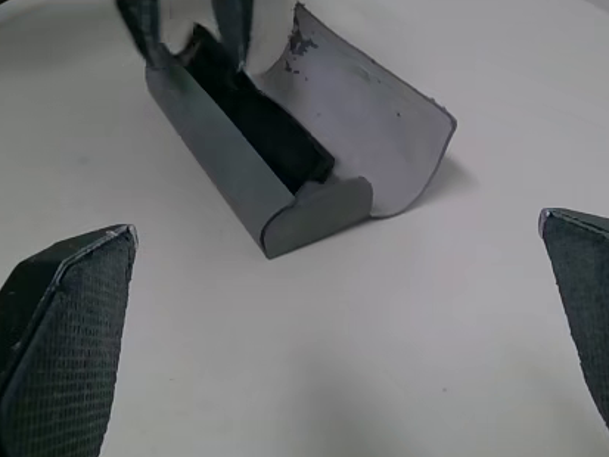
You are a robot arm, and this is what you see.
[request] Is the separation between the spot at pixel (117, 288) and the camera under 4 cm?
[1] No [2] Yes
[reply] 1
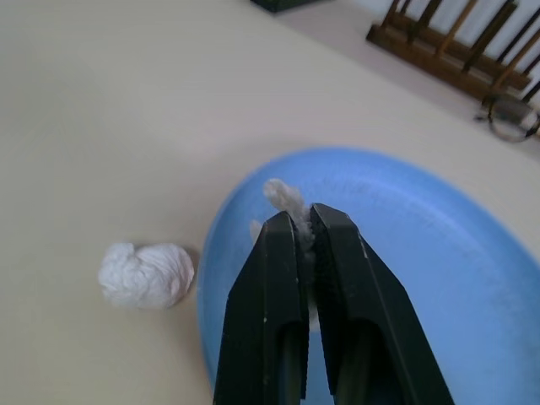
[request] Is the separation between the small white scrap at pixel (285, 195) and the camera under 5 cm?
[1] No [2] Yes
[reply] 1
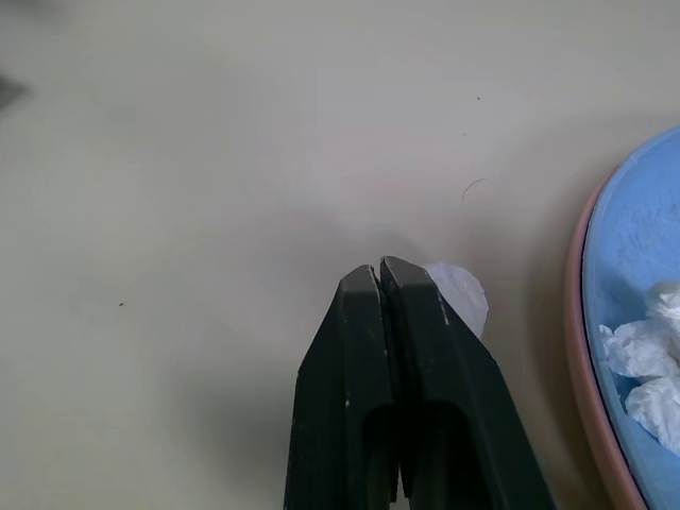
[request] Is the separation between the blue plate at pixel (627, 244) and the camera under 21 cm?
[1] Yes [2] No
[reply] 1
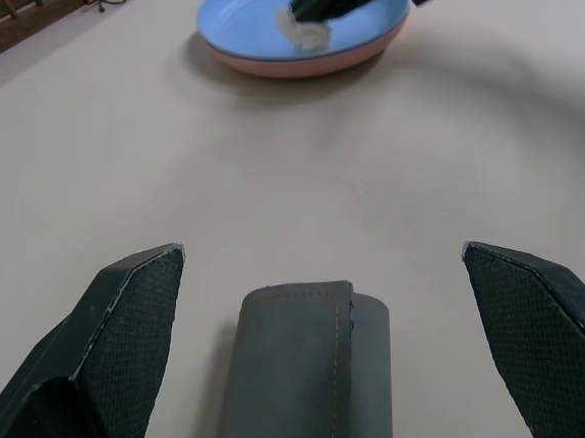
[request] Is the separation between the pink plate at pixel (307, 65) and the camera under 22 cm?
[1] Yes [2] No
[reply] 2
